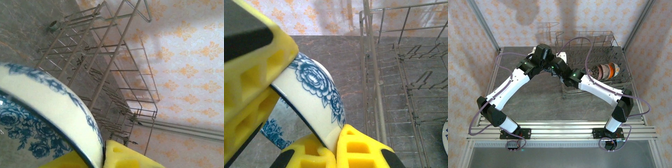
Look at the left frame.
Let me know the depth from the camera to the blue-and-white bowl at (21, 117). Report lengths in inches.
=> Around 4.9 in.
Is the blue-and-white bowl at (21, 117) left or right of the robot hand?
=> Left.
